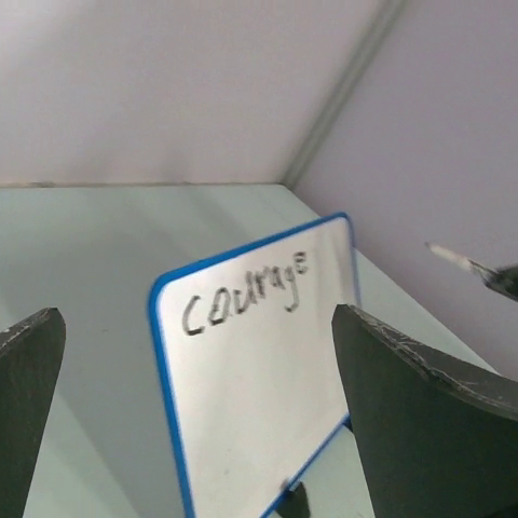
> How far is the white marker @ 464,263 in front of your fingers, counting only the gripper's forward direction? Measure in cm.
In the gripper's forward direction, the gap from the tips to the white marker @ 464,263 measures 15.8 cm.
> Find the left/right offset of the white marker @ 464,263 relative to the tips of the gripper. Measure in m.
The TCP must translate sideways to align with the white marker @ 464,263, by 0.216 m to the right.
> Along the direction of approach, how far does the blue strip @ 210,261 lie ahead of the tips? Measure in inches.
In the gripper's forward direction, the gap from the tips to the blue strip @ 210,261 measures 4.7 in.
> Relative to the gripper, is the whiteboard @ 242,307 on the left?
no
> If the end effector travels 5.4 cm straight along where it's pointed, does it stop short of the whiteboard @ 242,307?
yes
